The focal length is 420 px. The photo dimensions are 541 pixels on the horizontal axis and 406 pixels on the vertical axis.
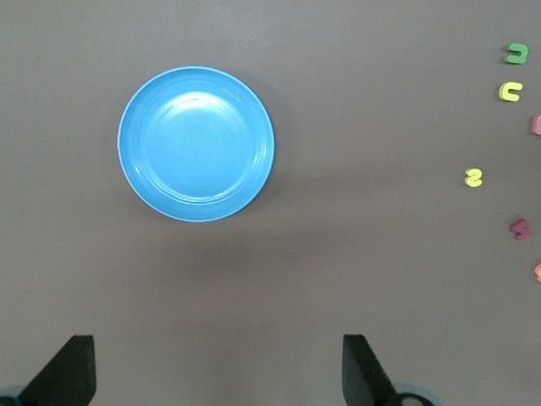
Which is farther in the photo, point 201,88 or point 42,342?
point 42,342

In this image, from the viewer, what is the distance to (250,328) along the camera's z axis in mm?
618

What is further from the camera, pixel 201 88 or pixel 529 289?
pixel 529 289

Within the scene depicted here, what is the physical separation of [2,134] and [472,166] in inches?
24.66

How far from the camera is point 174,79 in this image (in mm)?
511

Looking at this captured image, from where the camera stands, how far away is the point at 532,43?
0.546m

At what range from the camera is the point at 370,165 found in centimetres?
57.0

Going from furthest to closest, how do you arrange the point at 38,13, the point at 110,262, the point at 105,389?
the point at 105,389
the point at 110,262
the point at 38,13

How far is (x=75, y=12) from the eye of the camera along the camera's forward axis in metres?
0.496

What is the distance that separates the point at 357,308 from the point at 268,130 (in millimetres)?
291

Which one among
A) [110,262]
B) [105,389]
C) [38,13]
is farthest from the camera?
[105,389]

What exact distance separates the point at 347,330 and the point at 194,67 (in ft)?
1.394

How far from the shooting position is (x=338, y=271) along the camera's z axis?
0.605m

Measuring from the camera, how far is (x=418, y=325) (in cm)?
63.5

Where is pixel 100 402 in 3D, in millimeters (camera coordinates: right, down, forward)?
(-258, 302, 633)

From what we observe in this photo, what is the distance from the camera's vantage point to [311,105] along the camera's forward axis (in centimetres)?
54.5

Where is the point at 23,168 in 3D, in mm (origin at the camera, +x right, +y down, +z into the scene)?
(-329, -45, 539)

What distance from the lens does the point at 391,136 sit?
0.562 meters

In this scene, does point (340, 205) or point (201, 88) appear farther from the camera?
point (340, 205)

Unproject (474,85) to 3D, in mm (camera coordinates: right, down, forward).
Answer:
(264, -154, 554)

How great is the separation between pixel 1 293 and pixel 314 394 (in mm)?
482

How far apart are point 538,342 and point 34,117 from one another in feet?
2.578

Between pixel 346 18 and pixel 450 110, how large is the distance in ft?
0.597
